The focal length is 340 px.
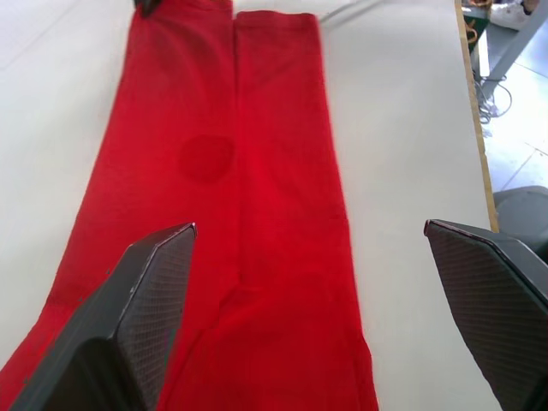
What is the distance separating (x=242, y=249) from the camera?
7.43 inches

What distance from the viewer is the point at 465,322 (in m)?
0.079

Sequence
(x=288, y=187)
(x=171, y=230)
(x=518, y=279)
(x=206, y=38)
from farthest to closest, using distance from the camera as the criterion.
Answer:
(x=206, y=38) > (x=288, y=187) > (x=171, y=230) > (x=518, y=279)

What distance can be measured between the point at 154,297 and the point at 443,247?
74 millimetres

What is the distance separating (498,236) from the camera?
0.076 m

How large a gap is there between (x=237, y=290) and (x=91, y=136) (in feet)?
0.534

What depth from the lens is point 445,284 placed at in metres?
0.089

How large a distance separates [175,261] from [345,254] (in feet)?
0.396

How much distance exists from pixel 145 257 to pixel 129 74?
10.42 inches

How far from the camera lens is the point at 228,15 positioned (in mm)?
322

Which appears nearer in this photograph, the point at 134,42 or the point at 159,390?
the point at 159,390

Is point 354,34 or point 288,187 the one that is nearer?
point 288,187

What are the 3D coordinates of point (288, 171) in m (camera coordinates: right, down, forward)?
(0.010, -0.022, 0.221)

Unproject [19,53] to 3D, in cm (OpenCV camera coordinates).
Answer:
(-24.0, -14.3, 31.5)

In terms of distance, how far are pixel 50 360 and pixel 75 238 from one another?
0.175m

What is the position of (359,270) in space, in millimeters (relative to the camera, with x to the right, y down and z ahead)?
(45, 35, 179)

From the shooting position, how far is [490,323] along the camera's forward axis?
7.0 cm

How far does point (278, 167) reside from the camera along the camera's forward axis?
224 mm

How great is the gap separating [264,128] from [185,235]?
6.64 inches

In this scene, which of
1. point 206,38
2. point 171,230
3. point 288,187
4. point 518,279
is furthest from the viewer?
point 206,38

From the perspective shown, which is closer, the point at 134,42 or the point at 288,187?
the point at 288,187

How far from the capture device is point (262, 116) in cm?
25.2

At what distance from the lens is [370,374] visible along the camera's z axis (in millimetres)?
143
